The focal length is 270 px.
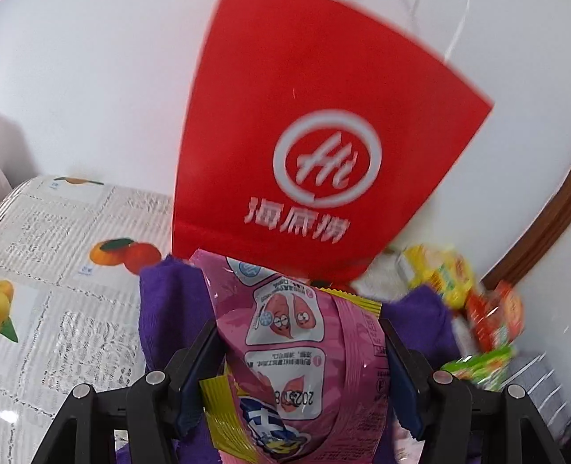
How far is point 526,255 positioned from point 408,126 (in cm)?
57.0

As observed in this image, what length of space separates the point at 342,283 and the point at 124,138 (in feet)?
1.092

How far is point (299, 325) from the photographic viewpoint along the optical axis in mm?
91

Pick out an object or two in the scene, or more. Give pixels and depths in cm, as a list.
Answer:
- red paper bag [325, 123]: 18.1 cm
- pink snack packet [299, 367]: 8.1 cm

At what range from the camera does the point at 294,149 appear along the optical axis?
0.196m

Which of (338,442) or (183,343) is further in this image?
(183,343)

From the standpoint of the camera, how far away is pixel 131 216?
0.298m

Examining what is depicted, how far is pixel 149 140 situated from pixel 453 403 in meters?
0.363

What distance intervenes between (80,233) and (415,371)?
33.0 centimetres

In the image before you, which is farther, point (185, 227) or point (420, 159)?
point (185, 227)

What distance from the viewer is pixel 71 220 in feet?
0.830

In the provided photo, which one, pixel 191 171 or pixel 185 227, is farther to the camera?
pixel 185 227

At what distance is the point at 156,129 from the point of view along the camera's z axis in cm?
28.8

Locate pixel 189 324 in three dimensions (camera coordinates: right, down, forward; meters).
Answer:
(-0.083, 0.077, 0.214)

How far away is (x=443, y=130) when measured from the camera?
0.602ft

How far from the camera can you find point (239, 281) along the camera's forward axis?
10.1 cm

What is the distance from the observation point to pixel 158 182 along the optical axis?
334 millimetres

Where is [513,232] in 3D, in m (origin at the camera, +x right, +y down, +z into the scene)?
(0.520, -0.011, 0.462)
